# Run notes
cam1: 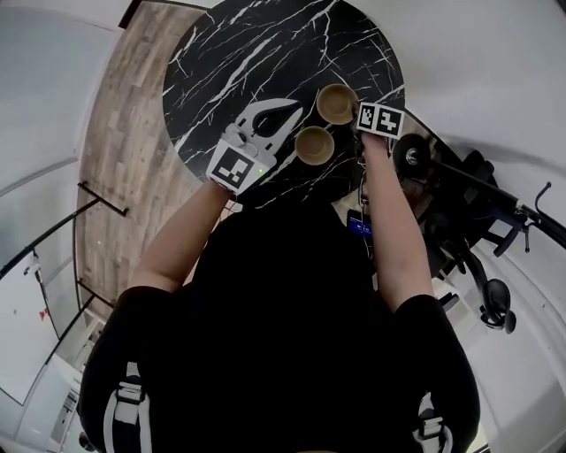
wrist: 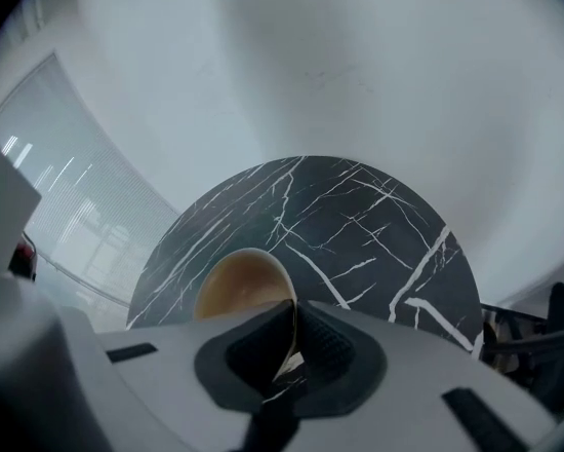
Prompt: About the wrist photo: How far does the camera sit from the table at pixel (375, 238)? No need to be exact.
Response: ~8 inches

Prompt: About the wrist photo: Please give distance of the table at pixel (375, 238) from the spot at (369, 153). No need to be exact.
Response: ~8 inches

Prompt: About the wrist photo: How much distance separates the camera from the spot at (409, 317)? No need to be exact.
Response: ~5 inches

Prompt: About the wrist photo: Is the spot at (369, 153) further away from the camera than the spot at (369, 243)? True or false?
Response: True

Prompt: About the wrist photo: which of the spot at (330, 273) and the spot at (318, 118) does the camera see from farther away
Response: The spot at (318, 118)

